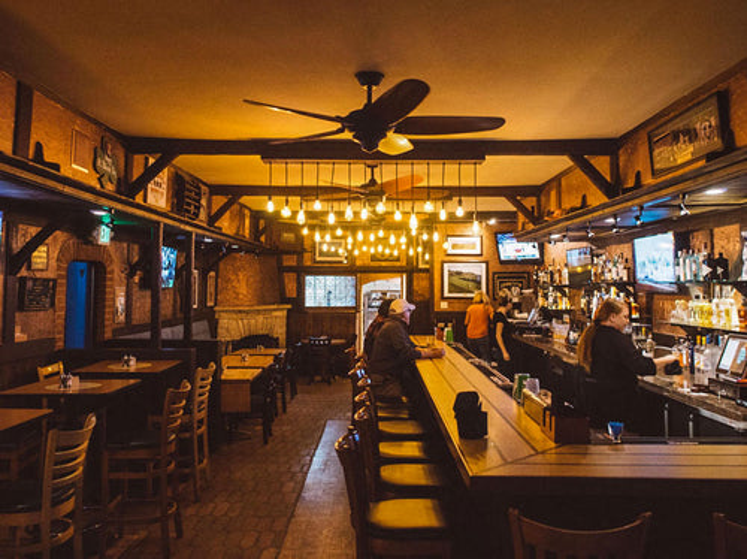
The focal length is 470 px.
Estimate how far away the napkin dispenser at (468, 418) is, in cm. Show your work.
Endpoints: (465, 391), (476, 440)
Actual span ≈ 26.6 cm
Span in the image = √((476 - 465)² + (440 - 391)²) = 50 px
Depth = focal length × actual span / span in the image = 470 × 26.6 / 50 = 250.0 cm
